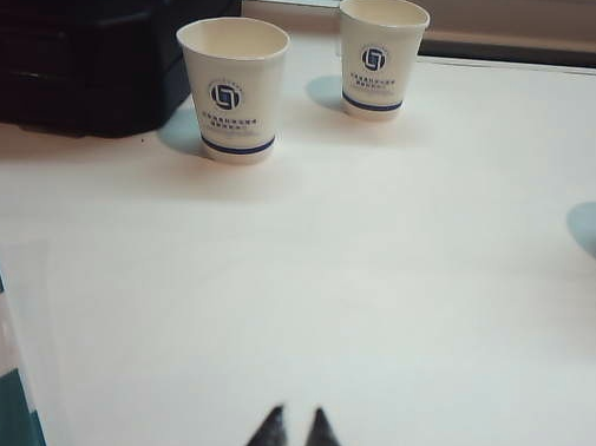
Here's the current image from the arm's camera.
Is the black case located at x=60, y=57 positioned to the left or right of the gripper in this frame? Left.
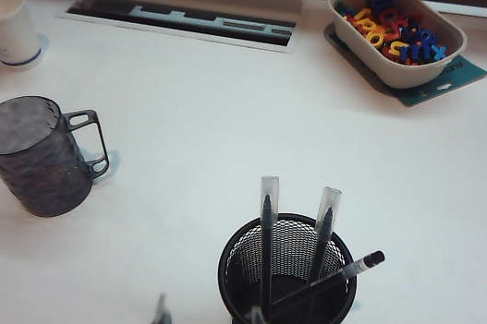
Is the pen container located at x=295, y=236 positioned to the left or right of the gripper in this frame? Right.
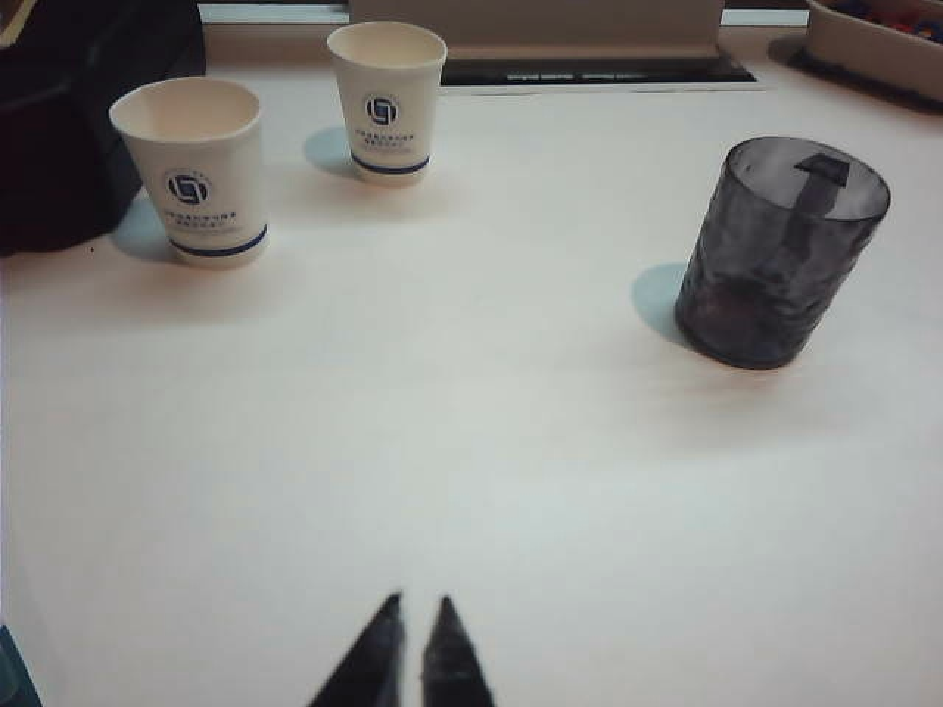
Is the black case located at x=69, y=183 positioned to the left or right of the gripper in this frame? Left.
